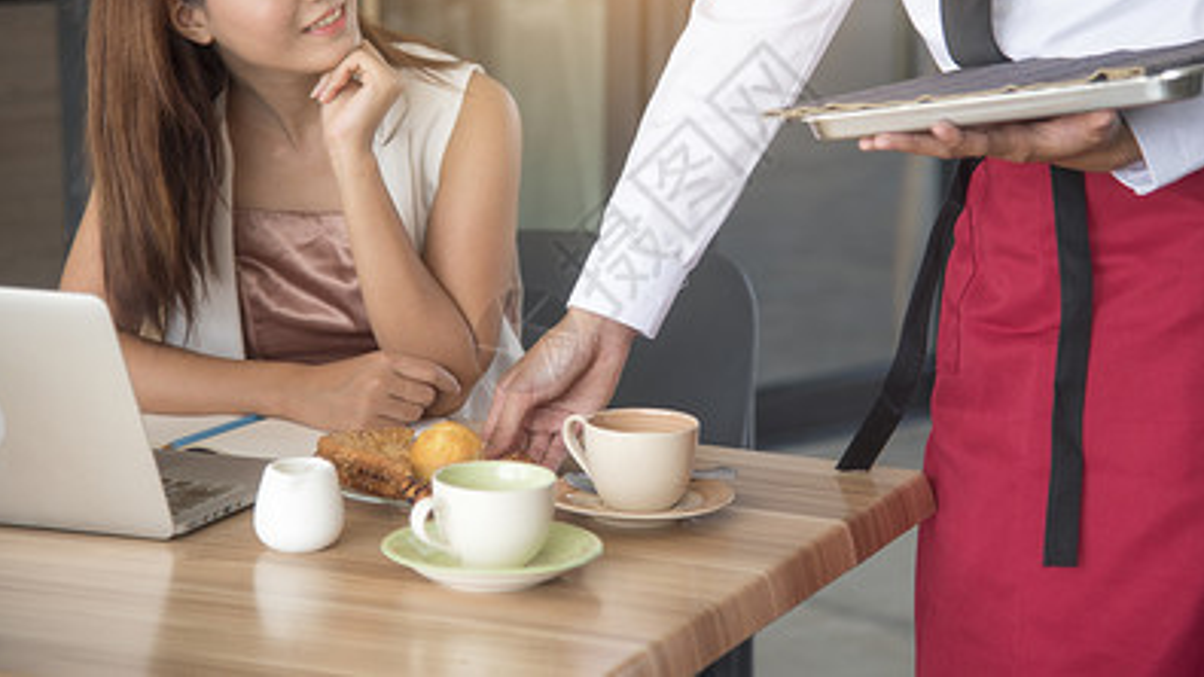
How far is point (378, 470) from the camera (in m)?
2.27
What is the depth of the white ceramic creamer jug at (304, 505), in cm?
214.6
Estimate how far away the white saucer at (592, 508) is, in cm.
220.8
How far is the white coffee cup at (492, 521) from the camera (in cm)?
205.5
